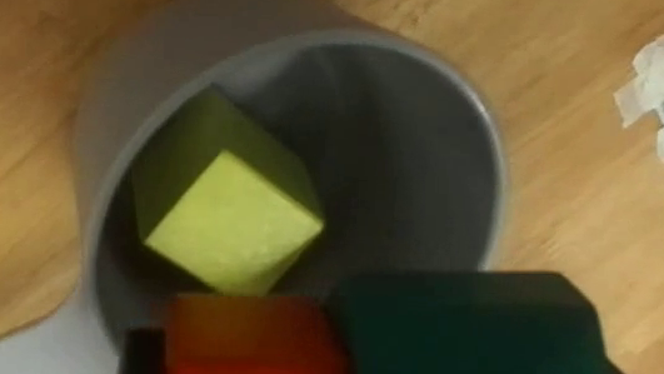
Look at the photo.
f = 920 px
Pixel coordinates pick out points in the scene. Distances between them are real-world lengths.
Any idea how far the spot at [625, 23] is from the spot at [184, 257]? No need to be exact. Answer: around 13 cm
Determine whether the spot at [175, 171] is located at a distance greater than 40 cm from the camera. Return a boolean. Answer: false
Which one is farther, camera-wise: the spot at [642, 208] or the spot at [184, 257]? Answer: the spot at [642, 208]
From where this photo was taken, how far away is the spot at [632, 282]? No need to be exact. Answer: around 31 cm
